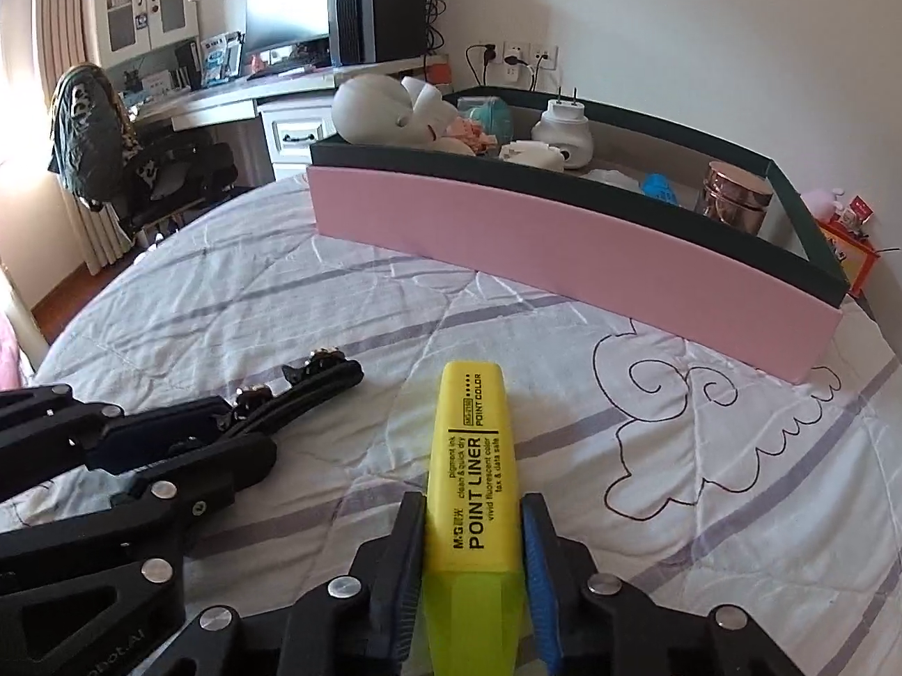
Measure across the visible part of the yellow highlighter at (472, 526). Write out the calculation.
Real size ~ 2.5 cm
Edge pixels: (425, 526), (519, 526)
Size in pixels = 519 - 425 = 94 px
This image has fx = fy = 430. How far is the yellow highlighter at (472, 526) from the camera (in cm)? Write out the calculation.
Distance from the camera = focal length * real size / size in pixels = 430 * 2.5 / 94 = 11.4 cm
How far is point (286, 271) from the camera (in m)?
0.211
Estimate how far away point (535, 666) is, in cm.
9.7
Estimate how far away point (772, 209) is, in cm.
24.2
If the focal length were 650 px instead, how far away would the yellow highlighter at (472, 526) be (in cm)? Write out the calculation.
Distance from the camera = focal length * real size / size in pixels = 650 * 2.5 / 94 = 17.3 cm
